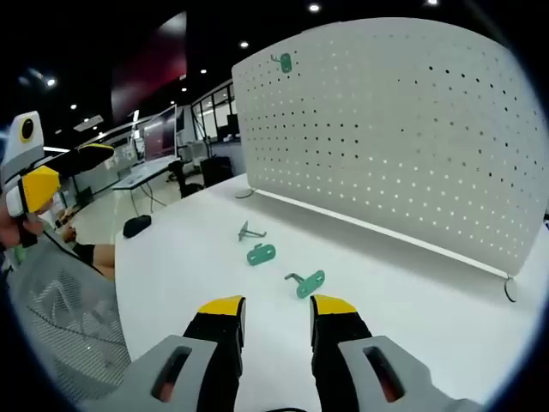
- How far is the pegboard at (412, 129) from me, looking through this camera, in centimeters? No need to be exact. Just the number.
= 18
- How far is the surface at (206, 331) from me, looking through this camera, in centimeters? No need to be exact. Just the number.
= 6
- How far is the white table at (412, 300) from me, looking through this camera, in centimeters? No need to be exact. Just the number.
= 16
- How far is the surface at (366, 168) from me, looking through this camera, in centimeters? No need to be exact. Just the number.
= 26
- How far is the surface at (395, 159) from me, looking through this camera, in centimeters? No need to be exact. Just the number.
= 22
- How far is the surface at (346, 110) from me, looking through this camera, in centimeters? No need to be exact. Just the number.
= 24
